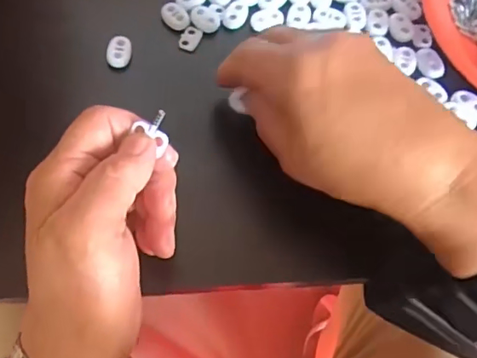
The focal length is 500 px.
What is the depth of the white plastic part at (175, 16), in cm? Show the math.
Endpoints: (161, 16), (189, 16)
Physical span ~ 1.9 cm
Span in the image = 189 - 161 = 28 px
Depth = focal length * physical span / span in the image = 500 * 1.9 / 28 = 33.9 cm
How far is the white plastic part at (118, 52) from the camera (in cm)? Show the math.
Endpoints: (118, 35), (118, 69)
Physical span ~ 2.2 cm
Span in the image = 69 - 35 = 34 px
Depth = focal length * physical span / span in the image = 500 * 2.2 / 34 = 32.4 cm
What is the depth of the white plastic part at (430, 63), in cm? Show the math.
Endpoints: (430, 48), (430, 78)
Physical span ~ 2.0 cm
Span in the image = 78 - 48 = 30 px
Depth = focal length * physical span / span in the image = 500 * 2.0 / 30 = 33.3 cm
